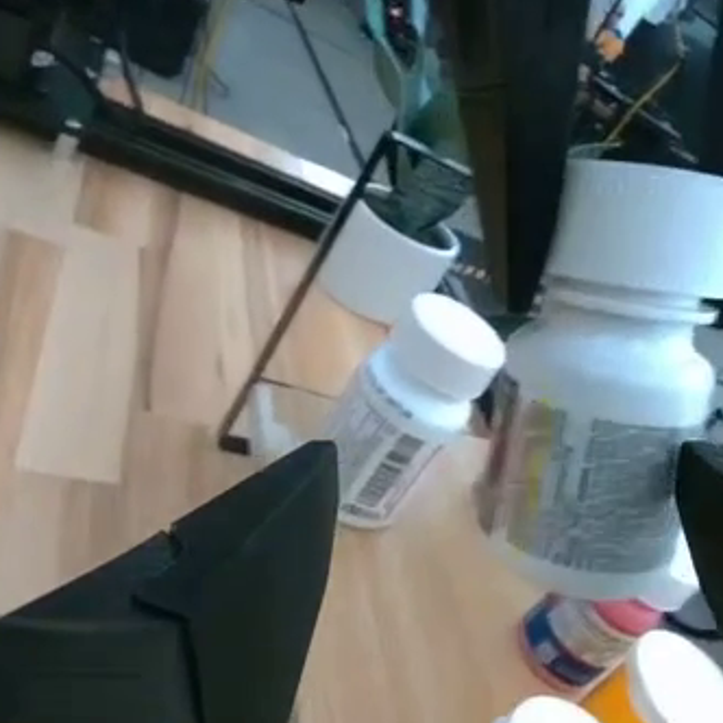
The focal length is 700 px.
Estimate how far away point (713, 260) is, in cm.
10.3
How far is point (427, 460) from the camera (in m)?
0.282
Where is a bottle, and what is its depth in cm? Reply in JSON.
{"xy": [414, 386], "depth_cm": 26.8}
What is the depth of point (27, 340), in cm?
33.9
